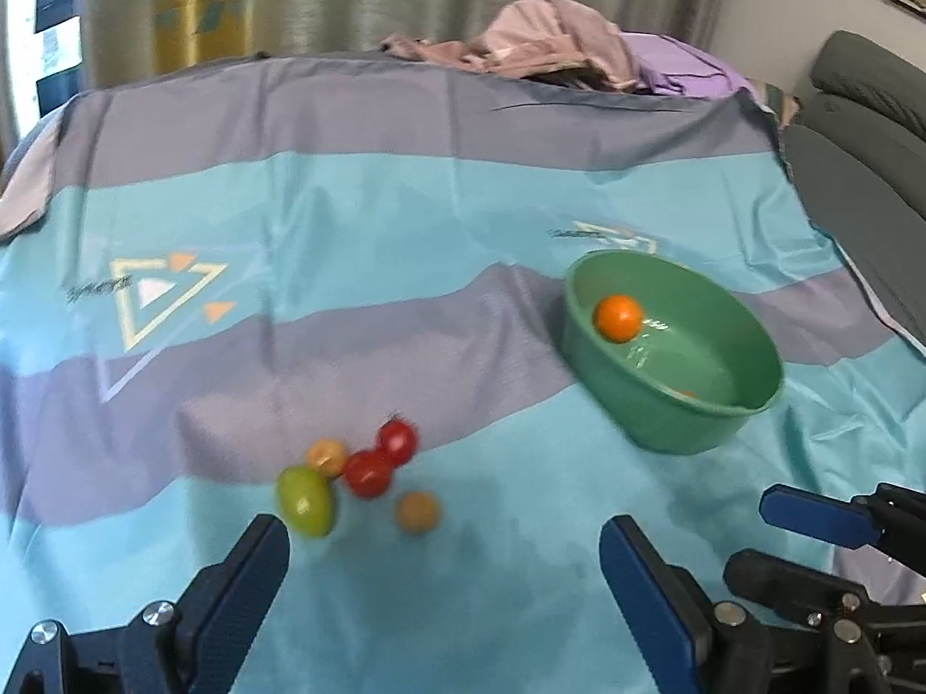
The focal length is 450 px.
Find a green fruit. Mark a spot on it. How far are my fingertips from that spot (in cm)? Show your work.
Where the fingertips would meet: pixel (449, 518), depth ≈ 13.1 cm
Green fruit: pixel (305, 500), depth ≈ 24.1 cm
Ahead = object depth - fingertip depth = 24.1 - 13.1 = 11.0 cm
Right of the fingertips ≈ -8.1 cm
Down from the fingertips ≈ 2.1 cm
Distance = √(ahead² + right² + down²) = √(11.0² + (-8.1)² + 2.1²) = 13.8 cm
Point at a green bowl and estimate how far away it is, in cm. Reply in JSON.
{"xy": [669, 426], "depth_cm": 28.8}
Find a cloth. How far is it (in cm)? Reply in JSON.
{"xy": [374, 250], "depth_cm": 45.5}
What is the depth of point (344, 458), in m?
0.273
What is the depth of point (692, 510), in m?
0.287
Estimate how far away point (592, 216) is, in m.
0.610
